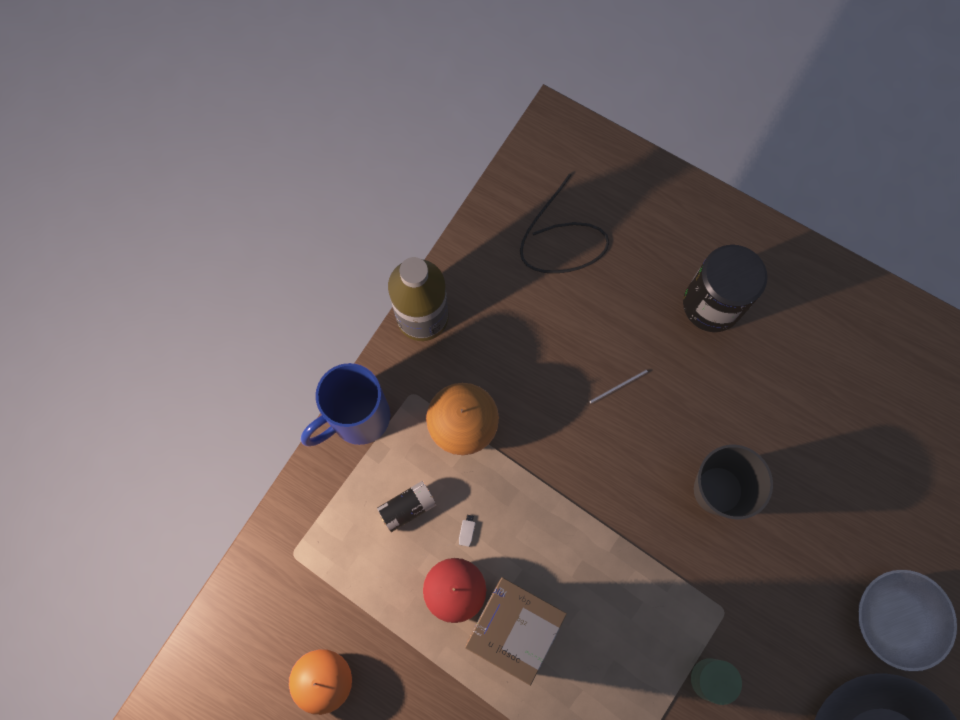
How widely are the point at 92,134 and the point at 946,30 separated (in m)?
1.788

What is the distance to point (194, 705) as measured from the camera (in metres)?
1.027

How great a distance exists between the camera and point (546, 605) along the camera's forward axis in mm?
860

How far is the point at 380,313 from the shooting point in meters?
1.782

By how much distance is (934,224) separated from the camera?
1831 millimetres

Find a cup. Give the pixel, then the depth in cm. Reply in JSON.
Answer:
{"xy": [733, 482], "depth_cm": 108.8}

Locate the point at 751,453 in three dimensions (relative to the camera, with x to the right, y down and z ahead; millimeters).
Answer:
(302, 104, 1027)

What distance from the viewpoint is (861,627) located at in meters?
1.024

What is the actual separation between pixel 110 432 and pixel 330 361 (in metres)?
0.426

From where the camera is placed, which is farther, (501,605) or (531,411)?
(531,411)

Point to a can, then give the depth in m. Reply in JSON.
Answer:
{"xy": [724, 288], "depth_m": 1.040}

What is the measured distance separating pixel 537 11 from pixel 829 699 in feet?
4.861

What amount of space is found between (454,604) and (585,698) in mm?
187

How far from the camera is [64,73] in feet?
6.298

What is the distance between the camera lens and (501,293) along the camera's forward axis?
3.787 ft

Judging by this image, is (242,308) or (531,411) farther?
(242,308)

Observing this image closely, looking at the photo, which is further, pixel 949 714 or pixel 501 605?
pixel 949 714

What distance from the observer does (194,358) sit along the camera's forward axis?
5.769 feet

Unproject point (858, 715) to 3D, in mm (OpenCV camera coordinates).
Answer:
(418, 393, 1021)
